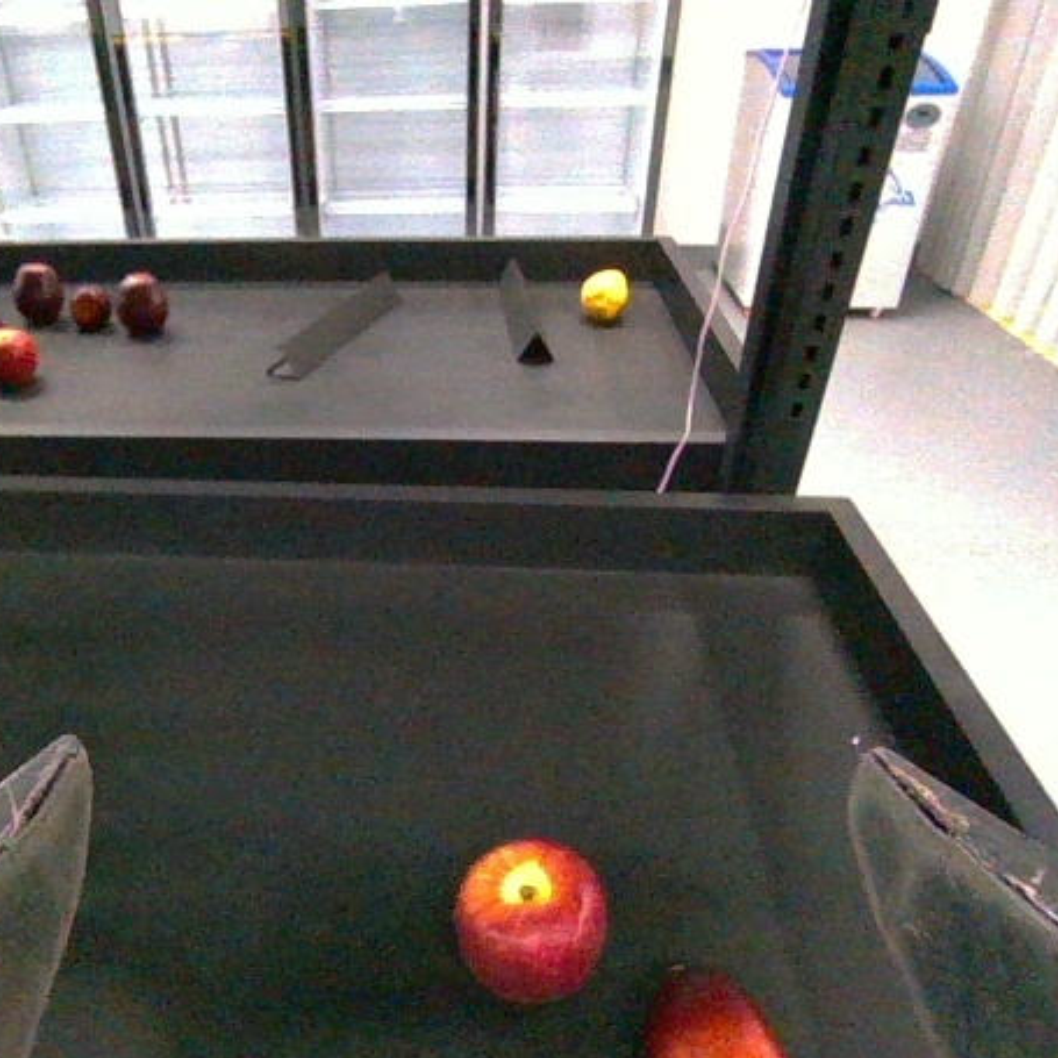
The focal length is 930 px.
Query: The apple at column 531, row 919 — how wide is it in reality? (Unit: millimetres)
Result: Around 80 mm
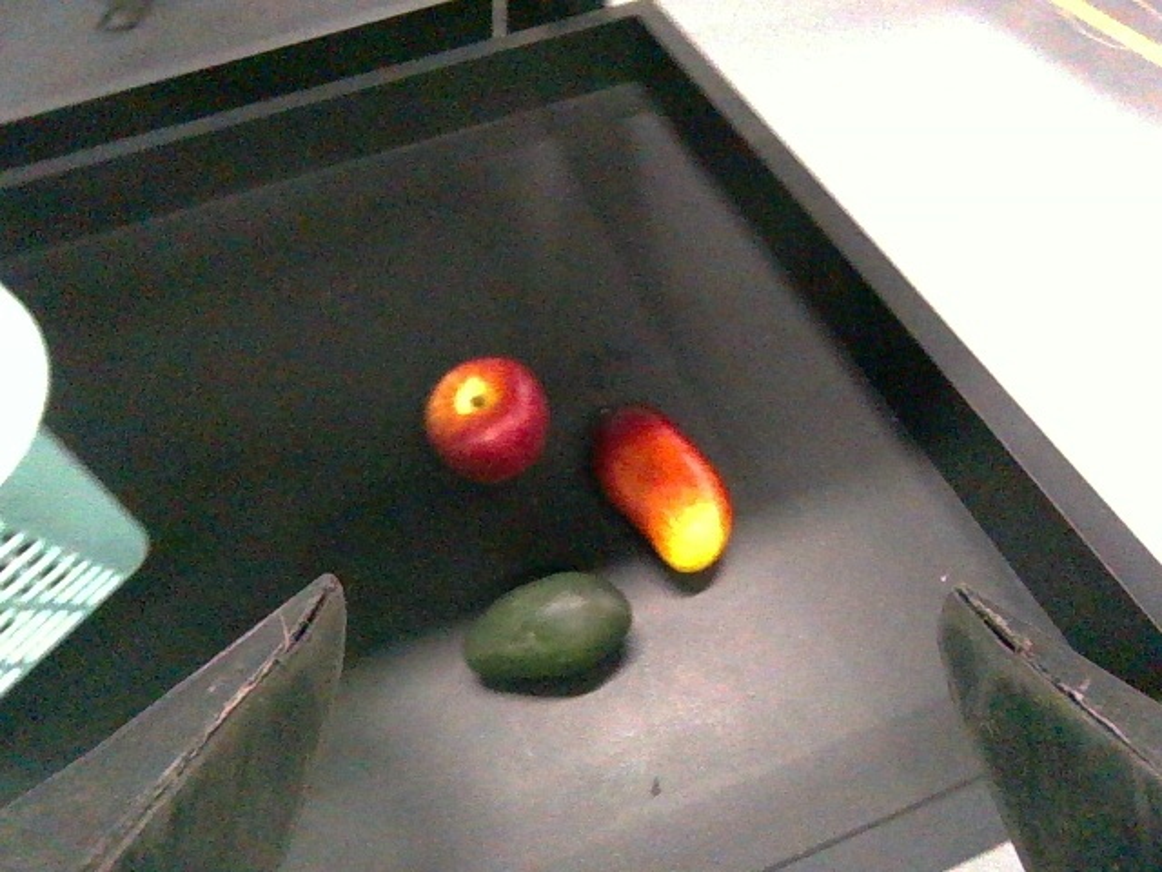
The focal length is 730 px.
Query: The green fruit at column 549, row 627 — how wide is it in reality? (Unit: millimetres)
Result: Around 52 mm
